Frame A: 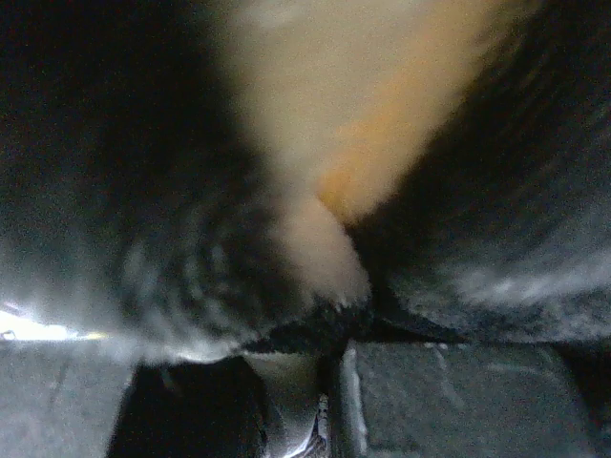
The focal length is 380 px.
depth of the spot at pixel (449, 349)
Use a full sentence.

From where the picture was taken, the spot at pixel (449, 349) is about 3.4cm away.

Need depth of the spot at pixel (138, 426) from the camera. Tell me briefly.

The depth of the spot at pixel (138, 426) is 3.0cm.

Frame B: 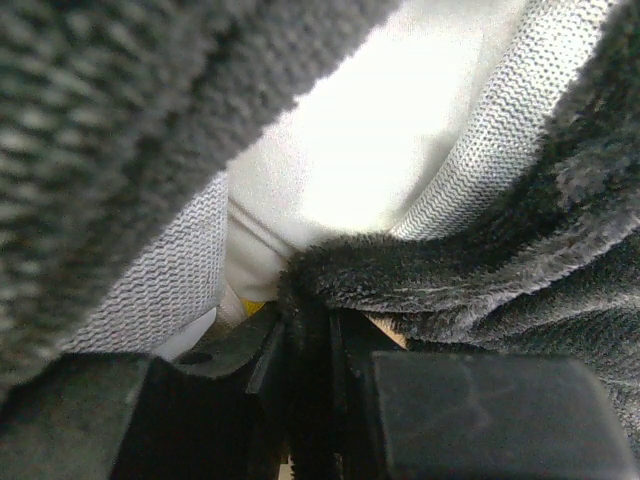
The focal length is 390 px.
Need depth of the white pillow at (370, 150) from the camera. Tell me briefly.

The white pillow at (370, 150) is at a depth of 8.7cm.

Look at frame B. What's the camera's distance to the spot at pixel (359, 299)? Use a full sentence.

Relative to the camera, the spot at pixel (359, 299) sits at a depth of 9.9cm.

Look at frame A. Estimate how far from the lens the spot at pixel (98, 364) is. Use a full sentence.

The spot at pixel (98, 364) has a depth from the camera of 3.2cm.

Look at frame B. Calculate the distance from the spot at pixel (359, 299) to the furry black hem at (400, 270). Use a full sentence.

The direct distance between the spot at pixel (359, 299) and the furry black hem at (400, 270) works out to 1.3cm.

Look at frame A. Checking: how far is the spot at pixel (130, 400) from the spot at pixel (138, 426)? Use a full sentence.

Between the spot at pixel (130, 400) and the spot at pixel (138, 426), the distance is 0.2cm.

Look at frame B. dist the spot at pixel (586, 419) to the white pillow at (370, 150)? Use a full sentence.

Going straight from the spot at pixel (586, 419) to the white pillow at (370, 150) covers 6.7cm.

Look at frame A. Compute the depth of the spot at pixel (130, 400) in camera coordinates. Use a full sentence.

The image puts the spot at pixel (130, 400) at a depth of 3.1cm.

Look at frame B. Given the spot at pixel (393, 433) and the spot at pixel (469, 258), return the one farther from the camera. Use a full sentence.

From the camera's viewpoint, the farther of the spot at pixel (393, 433) and the spot at pixel (469, 258) is the spot at pixel (469, 258).

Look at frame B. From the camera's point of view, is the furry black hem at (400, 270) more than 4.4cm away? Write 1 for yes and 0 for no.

1

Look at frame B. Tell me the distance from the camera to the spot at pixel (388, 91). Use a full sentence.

The distance between the lens and the spot at pixel (388, 91) is 8.1cm.

